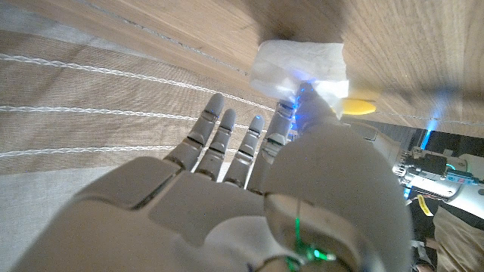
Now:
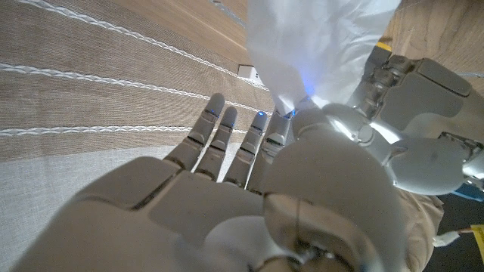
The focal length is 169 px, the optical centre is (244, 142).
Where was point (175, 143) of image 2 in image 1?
hidden
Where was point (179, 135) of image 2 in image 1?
hidden
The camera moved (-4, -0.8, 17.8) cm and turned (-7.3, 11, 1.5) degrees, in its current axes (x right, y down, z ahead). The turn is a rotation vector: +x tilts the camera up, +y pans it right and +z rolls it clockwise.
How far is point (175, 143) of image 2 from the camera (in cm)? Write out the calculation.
Same point in image 1: hidden, so can't triangulate
Estimated depth ≈ 53.4 cm
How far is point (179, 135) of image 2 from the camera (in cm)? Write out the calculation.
Same point in image 1: hidden, so can't triangulate
Estimated depth ≈ 53.6 cm
